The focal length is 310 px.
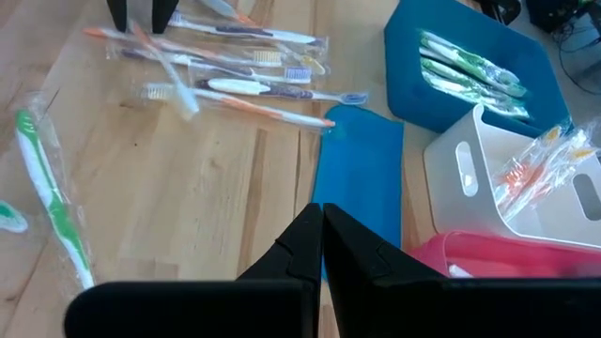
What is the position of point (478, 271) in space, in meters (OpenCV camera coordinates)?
(0.192, 0.112, 0.325)

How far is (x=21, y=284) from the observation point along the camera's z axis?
19.1 cm

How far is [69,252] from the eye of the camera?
19.7 centimetres

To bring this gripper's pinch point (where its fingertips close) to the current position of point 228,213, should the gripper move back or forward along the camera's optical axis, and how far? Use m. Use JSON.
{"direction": "forward", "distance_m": 0.148}

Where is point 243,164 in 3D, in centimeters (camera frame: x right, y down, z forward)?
(-5.0, -0.2, 27.9)

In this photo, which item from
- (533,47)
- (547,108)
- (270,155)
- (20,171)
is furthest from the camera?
(533,47)

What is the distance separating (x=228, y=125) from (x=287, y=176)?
0.241 ft

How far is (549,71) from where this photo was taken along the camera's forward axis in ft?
1.462

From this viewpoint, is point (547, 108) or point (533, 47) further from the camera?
point (533, 47)

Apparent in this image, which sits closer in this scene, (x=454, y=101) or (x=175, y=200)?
(x=175, y=200)

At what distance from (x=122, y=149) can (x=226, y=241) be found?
4.40 inches

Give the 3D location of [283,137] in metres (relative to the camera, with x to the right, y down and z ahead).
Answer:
(-0.016, -0.029, 0.306)

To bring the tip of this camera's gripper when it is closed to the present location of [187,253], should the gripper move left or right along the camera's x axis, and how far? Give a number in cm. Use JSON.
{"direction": "left", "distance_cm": 9.6}

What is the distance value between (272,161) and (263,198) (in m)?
0.039

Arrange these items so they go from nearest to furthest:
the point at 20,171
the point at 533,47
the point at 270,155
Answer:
the point at 20,171 < the point at 270,155 < the point at 533,47

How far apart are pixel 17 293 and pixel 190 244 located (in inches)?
4.10

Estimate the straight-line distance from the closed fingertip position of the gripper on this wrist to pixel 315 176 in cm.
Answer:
19.4

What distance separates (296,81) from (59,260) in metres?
0.254

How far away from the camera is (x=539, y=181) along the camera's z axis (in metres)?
0.324

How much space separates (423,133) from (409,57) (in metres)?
0.094

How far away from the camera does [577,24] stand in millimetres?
2691

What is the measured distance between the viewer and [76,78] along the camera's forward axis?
254 mm

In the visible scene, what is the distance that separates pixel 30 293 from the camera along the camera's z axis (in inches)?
7.52

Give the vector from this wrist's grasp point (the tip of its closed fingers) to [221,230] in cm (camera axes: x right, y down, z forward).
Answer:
(-7.4, 3.3, 14.0)

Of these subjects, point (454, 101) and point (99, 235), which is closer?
point (99, 235)

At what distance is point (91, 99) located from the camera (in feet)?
0.825

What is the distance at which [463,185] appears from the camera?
0.982 ft
